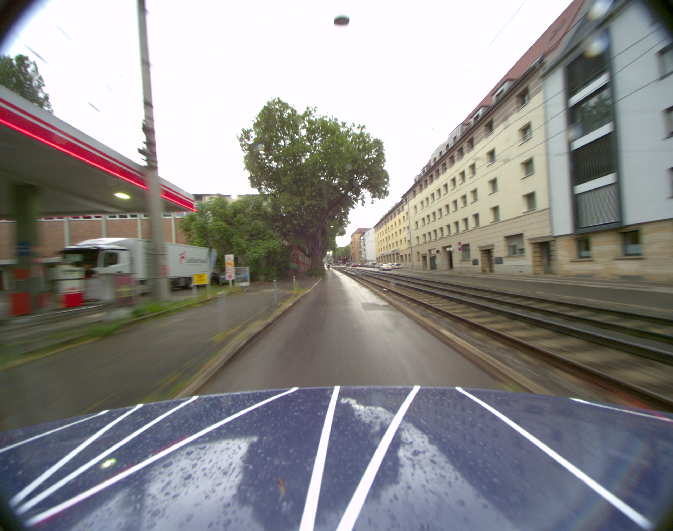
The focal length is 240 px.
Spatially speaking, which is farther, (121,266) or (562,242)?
(562,242)

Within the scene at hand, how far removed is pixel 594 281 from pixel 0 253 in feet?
173

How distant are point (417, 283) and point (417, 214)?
27.1 m

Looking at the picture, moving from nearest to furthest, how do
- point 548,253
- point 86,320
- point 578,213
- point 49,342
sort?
point 49,342
point 86,320
point 578,213
point 548,253

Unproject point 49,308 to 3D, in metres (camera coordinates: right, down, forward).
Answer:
(-10.27, 1.45, 8.42)

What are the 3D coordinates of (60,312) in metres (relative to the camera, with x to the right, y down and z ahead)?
(-10.10, 1.60, 8.60)

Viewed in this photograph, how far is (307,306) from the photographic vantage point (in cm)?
980

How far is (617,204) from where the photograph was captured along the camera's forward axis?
46.1ft

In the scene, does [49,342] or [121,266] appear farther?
[121,266]

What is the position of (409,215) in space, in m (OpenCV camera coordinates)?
(14.88, -10.91, 48.94)

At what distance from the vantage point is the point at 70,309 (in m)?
8.84

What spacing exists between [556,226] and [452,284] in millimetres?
9088

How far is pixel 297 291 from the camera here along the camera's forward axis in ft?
42.1

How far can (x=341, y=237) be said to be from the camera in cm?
6141

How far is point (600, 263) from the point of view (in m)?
15.4

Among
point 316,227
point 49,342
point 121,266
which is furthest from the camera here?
point 316,227

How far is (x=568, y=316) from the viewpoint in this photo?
7.68 m

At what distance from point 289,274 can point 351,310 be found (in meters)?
22.6

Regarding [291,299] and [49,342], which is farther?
[291,299]

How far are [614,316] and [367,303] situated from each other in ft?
25.0

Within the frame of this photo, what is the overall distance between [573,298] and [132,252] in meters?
23.4

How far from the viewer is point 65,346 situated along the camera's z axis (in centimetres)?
491

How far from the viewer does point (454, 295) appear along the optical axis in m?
12.7
